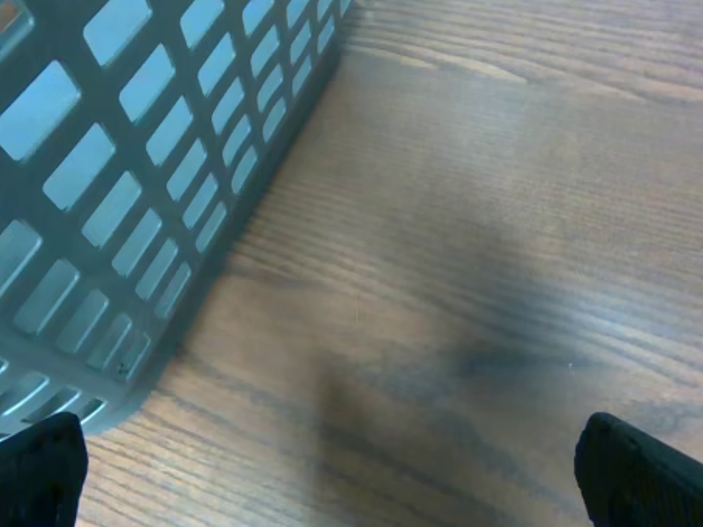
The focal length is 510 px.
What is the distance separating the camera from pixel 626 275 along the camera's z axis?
266 millimetres

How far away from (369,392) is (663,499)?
179 mm

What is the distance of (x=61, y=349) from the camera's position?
169 millimetres

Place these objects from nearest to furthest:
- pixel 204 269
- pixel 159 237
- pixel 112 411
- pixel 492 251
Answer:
pixel 159 237, pixel 112 411, pixel 204 269, pixel 492 251

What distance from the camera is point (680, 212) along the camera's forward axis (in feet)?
0.922

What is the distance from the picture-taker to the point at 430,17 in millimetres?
375

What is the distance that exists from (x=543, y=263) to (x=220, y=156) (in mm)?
175

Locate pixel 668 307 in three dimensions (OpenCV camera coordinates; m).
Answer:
(0.157, 0.022, 0.256)

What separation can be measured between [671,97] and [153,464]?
0.365 m

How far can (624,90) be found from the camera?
0.325 m

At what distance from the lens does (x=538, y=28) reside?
36.0 cm

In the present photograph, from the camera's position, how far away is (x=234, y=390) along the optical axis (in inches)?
9.92

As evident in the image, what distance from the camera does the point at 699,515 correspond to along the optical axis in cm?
6.7

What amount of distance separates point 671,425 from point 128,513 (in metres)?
0.250

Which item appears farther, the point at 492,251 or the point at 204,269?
the point at 492,251

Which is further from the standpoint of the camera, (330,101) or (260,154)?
(330,101)

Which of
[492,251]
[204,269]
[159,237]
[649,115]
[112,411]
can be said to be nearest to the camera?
[159,237]

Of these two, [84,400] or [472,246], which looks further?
[472,246]

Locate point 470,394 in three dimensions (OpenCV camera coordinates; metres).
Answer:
(0.056, 0.062, 0.243)

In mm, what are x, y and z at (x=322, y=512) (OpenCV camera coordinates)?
(-13, 110, 223)

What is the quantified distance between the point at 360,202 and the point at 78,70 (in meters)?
0.187

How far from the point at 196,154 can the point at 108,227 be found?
0.169 ft

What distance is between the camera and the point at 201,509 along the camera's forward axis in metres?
0.228
